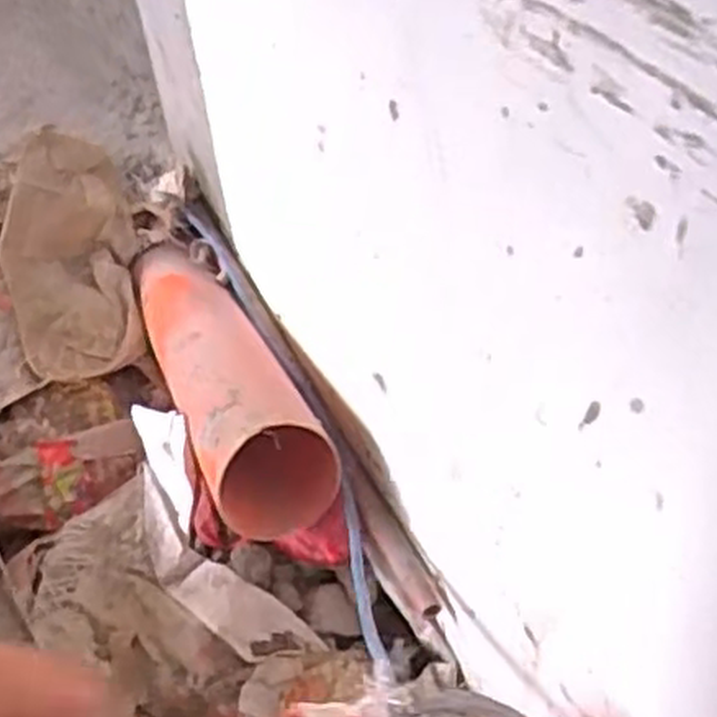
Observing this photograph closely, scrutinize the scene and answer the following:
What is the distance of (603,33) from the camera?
28.0cm

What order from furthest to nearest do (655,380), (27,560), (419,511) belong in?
(27,560), (419,511), (655,380)

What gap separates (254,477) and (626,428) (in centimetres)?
44.4

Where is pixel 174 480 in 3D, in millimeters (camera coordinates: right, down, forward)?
(-167, 111, 848)

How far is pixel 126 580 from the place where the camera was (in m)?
0.85

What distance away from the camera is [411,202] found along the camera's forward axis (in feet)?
1.64

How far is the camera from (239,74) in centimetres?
80.4

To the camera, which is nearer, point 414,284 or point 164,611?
point 414,284

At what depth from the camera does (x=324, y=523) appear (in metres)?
0.80

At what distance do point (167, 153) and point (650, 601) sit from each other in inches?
47.75

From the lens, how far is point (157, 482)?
86.7 centimetres

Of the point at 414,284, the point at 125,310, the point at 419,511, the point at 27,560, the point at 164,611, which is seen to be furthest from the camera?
the point at 125,310

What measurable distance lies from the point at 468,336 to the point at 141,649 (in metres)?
0.48

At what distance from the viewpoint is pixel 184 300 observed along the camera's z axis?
1026 millimetres

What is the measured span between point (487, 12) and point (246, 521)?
52.4 cm

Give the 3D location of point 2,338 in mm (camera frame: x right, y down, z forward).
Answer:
(-384, -22, 1001)

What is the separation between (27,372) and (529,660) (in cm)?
63.2

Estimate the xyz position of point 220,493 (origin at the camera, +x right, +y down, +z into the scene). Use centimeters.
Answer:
(-11.3, 11.0, 76.5)

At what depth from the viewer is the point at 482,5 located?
1.123ft

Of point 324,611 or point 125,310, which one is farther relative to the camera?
point 125,310

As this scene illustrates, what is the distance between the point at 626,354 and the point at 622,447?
0.05 metres

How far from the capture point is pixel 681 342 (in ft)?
1.01

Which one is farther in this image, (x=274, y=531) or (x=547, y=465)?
(x=274, y=531)
